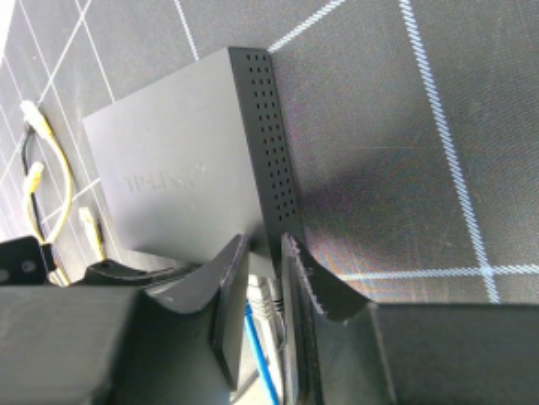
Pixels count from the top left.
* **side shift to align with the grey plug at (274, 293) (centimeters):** right: 0.5
